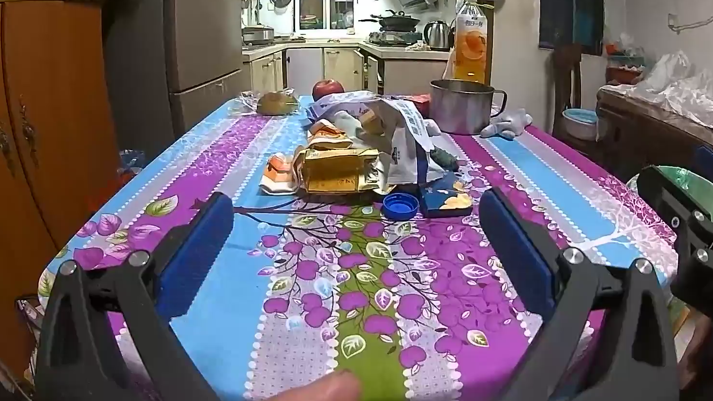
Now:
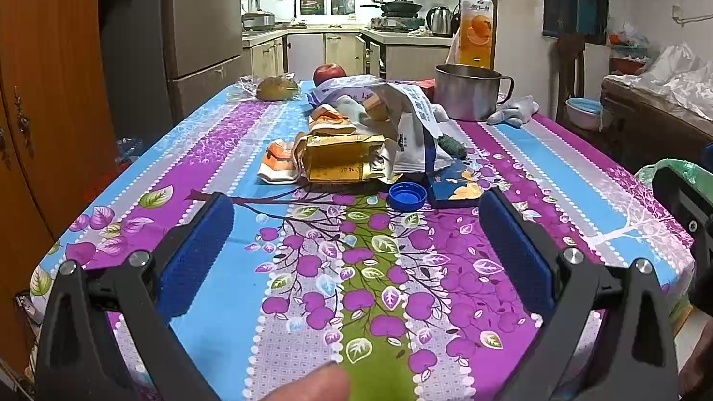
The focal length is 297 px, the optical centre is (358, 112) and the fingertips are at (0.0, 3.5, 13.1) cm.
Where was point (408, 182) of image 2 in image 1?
[401, 193]
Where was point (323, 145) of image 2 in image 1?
[321, 158]
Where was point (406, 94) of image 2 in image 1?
[399, 109]
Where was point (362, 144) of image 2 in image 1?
[358, 158]
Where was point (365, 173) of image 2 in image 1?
[361, 185]
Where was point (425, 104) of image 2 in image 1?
[417, 119]
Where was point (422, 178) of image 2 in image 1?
[414, 189]
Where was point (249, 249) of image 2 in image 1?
[252, 255]
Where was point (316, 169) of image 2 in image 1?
[315, 180]
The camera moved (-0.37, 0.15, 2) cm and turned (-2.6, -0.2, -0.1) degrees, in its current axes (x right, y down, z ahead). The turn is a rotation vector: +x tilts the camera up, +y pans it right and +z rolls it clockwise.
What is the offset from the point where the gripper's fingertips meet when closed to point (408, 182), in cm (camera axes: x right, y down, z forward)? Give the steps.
In image 1: (401, 193)
Lens distortion: small
Corrected for the turn = (401, 193) rotated by (2.6, 0.2, 0.1) degrees = (401, 179)
Shift in x = 401 - 408 = -7 px, too small to triangulate
Estimated depth ≈ 31.1 cm
Right of the camera ≈ 5.4 cm
Down from the camera ≈ 7.5 cm
Offset = (right, down, depth) - fingertips = (5.4, 7.5, 31.1) - (0.0, 3.5, 13.1) = (5.4, 4.0, 18.0) cm
If I closed now, would that point be between the fingertips? no
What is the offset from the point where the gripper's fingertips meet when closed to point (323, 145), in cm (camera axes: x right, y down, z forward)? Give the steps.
In image 1: (321, 158)
Lens distortion: small
Corrected for the turn = (321, 158) rotated by (2.6, 0.2, 0.1) degrees = (322, 144)
Shift in x = 322 - 323 = -1 px, too small to triangulate
Estimated depth ≈ 30.8 cm
Right of the camera = (x - centre x) × depth / focal length = (323 - 358) × 30.8 / 297 = -3.6 cm
Down from the camera = (y - centre y) × depth / focal length = (145 - 112) × 30.8 / 297 = 3.4 cm
Offset = (right, down, depth) - fingertips = (-3.6, 3.4, 30.8) - (0.0, 3.5, 13.1) = (-3.6, -0.1, 17.7) cm
If I closed now, would that point be between the fingertips? no
